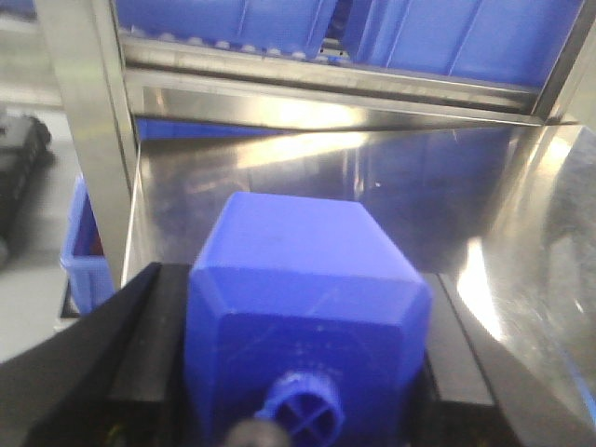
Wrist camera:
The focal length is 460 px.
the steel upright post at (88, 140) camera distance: 50.7 cm
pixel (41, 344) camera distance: 7.4 cm
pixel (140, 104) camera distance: 50.4 cm
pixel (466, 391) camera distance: 7.3 cm
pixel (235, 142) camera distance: 54.1 cm
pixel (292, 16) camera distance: 59.9 cm
